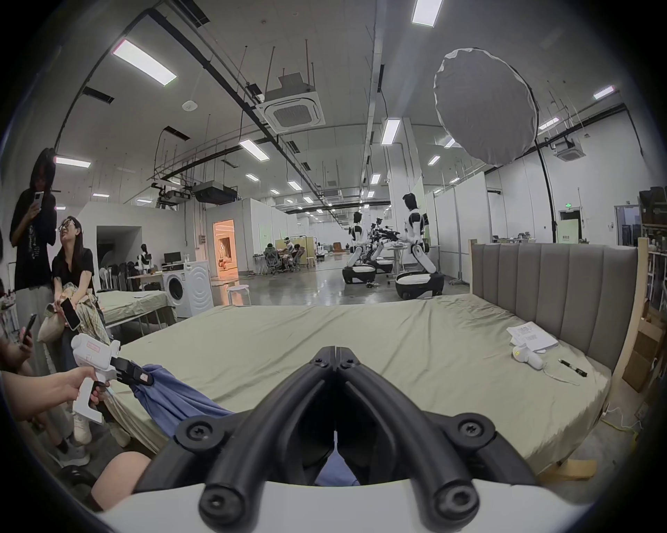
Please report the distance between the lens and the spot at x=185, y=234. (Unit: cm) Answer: ~678 centimeters
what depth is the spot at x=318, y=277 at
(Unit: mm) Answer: ~5920 millimeters
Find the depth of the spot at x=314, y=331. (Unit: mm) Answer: ~883 millimeters
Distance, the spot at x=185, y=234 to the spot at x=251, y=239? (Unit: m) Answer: ~3.04 meters
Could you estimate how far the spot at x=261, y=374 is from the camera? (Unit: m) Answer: ~0.54 meters
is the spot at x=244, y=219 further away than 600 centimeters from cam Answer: Yes
